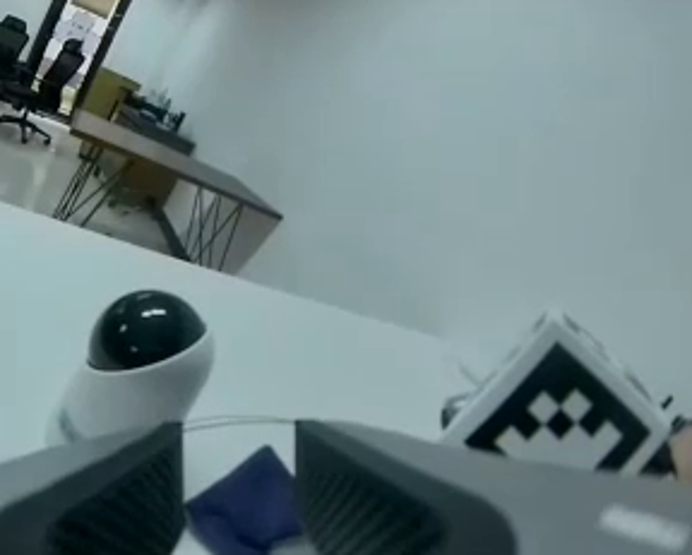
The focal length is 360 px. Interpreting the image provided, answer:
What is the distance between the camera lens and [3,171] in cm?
171.0

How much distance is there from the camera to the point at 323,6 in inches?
74.20

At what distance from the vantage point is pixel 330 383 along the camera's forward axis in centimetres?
45.2

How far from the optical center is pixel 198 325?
0.166 meters

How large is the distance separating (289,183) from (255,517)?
1.631 meters

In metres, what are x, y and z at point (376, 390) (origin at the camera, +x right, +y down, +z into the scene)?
(0.045, 0.155, 0.510)

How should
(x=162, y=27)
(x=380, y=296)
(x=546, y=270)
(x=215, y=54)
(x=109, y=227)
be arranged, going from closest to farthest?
(x=546, y=270) → (x=380, y=296) → (x=109, y=227) → (x=215, y=54) → (x=162, y=27)

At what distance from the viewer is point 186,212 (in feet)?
7.687

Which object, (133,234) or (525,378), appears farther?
(133,234)

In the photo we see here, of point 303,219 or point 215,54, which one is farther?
point 215,54

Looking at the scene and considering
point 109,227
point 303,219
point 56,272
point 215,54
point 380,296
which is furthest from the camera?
point 215,54

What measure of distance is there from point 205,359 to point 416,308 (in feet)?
3.400

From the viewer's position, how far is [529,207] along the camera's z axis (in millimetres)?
1025

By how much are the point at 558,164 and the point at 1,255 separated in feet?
4.030

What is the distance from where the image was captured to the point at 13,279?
231 millimetres

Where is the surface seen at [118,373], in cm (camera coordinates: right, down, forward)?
(-9.4, 4.4, 13.3)

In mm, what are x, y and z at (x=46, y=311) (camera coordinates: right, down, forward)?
(-246, 34, 235)

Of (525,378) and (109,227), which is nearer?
(525,378)

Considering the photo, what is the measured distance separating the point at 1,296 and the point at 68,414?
0.166 meters

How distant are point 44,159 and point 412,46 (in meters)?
2.976

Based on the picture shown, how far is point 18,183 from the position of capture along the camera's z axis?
67.66 inches

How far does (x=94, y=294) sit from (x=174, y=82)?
13.110ft

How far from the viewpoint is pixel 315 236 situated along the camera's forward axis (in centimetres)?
149.7
